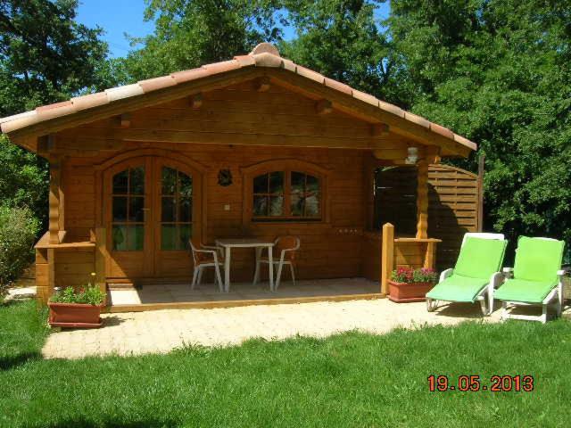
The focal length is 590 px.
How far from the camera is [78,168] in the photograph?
30.8ft

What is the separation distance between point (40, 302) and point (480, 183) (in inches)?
298

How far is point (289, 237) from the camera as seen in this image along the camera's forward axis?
31.6 feet

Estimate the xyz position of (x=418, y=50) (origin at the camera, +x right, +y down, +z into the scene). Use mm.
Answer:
(4151, -5095, 18250)

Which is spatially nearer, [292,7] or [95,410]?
[95,410]

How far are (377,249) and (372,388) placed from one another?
227 inches

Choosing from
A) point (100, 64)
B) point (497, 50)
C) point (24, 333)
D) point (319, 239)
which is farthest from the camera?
point (100, 64)

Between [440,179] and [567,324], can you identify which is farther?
[440,179]

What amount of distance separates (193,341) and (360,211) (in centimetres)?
531

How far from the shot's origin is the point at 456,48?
58.3 feet

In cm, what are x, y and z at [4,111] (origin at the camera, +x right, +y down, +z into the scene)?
(-817, -297, 1703)

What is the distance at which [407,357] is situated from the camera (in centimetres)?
546

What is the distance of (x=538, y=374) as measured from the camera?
4996mm

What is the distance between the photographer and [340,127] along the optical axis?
334 inches

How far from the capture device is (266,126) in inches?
316

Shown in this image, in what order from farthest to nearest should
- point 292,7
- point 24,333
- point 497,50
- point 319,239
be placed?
point 292,7
point 497,50
point 319,239
point 24,333

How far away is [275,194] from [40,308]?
4.45m

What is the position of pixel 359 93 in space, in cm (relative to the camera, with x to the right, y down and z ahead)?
(105, -170, 824)

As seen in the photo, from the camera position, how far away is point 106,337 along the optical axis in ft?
21.4

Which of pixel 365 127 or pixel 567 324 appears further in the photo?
pixel 365 127

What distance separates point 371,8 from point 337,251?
13.8 m

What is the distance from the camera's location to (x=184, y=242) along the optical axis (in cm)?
1003

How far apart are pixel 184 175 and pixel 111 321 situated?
336cm
